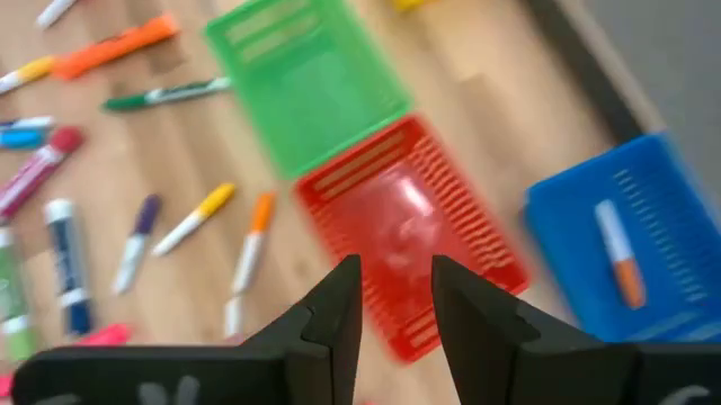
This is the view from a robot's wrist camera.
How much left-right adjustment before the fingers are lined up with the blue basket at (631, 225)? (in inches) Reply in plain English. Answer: The off-center distance of the blue basket at (631, 225) from the gripper centerline is 8.7 inches right.
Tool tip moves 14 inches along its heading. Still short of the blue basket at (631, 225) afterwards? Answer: no
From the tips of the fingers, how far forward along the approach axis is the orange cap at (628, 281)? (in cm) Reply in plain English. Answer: The orange cap at (628, 281) lies ahead of the gripper tips, along the gripper axis, by 15.8 centimetres.
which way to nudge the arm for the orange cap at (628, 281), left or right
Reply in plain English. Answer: To bring the tool in line with the orange cap at (628, 281), nudge it right.
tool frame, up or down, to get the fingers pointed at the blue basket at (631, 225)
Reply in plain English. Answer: To aim directly at the blue basket at (631, 225), the end effector must shift, in its own frame, down.
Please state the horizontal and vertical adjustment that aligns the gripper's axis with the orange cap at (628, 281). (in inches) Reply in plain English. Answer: The in-plane displacement from the gripper axis to the orange cap at (628, 281) amounts to 8.1 inches right and 4.2 inches down.
